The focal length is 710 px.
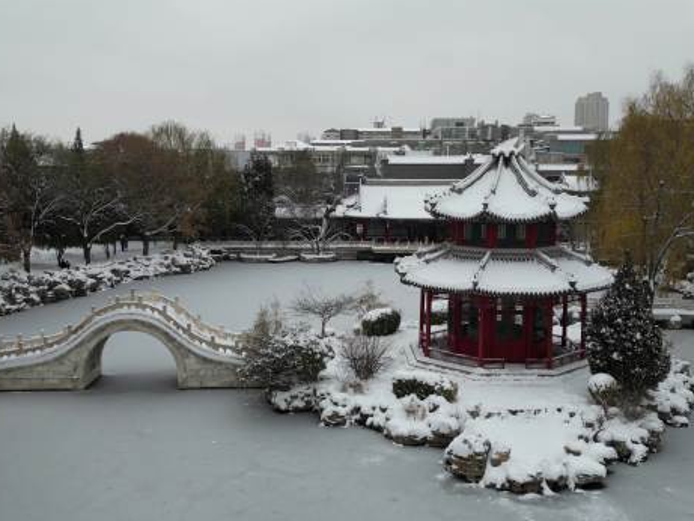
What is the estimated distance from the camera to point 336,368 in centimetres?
2222

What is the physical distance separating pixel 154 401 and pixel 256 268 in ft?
94.5

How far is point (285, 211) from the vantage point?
61.1 meters

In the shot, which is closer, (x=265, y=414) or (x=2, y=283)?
(x=265, y=414)

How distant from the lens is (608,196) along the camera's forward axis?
103 ft

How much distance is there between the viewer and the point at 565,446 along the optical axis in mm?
16618

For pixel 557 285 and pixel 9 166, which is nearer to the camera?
pixel 557 285

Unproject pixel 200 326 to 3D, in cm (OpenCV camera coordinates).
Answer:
(-485, 218, 2355)

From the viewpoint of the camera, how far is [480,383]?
20569 millimetres

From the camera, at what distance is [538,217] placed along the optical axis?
21.1 m

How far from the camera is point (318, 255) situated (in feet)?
176

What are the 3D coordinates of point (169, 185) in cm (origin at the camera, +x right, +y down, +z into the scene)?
(-1280, -537, 5107)

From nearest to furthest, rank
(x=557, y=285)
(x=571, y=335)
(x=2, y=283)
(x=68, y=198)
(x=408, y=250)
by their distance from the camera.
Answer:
(x=557, y=285), (x=571, y=335), (x=2, y=283), (x=68, y=198), (x=408, y=250)

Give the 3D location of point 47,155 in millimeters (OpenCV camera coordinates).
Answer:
(-25576, -8933, 60604)

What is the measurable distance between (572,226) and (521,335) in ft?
91.4

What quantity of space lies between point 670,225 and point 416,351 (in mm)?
13552

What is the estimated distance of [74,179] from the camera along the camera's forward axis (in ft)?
147

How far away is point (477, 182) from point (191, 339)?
10637 millimetres

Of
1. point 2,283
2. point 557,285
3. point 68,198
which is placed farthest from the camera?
point 68,198

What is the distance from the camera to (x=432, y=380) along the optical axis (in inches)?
762

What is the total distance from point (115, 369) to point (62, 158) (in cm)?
3284

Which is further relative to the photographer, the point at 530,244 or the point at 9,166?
the point at 9,166

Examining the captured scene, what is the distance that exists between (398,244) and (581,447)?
37308 mm
